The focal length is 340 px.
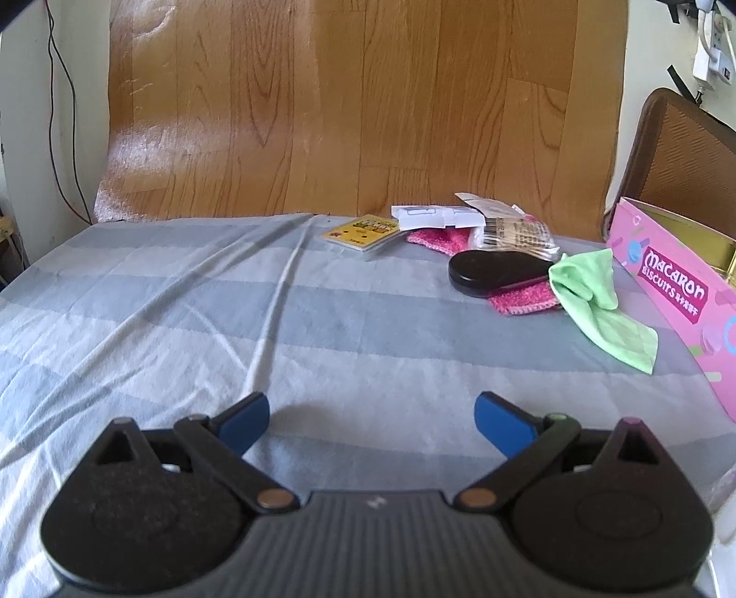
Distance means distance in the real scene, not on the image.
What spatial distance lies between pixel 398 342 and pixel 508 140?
341 millimetres

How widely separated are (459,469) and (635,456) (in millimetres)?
84

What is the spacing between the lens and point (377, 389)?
0.178m

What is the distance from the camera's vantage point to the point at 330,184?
421mm

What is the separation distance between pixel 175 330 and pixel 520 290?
0.256 meters

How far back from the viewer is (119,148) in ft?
1.263

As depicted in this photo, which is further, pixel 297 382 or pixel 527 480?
pixel 297 382

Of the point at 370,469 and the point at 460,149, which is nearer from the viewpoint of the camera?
the point at 370,469

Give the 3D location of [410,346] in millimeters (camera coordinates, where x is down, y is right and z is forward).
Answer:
(21, 20, 206)

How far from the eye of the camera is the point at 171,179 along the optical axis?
404 millimetres

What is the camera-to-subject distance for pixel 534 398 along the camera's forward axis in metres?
0.174

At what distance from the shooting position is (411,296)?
252mm

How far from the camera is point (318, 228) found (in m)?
0.346

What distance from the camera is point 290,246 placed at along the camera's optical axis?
310 millimetres

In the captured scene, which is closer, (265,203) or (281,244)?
(281,244)

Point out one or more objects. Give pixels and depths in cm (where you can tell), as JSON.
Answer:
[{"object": "wood-pattern sheet", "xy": [344, 102], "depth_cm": 36.8}, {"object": "black oval case", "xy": [496, 271], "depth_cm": 24.9}, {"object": "brown chair", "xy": [675, 157]}, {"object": "pink macaron tin", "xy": [681, 295]}, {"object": "pink cloth", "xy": [523, 301], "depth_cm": 23.8}, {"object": "green cloth", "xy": [592, 299], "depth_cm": 22.7}]

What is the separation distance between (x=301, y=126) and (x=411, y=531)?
45.1 cm

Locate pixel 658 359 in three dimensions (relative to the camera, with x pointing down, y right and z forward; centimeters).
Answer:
(3.8, 22.4, 19.8)
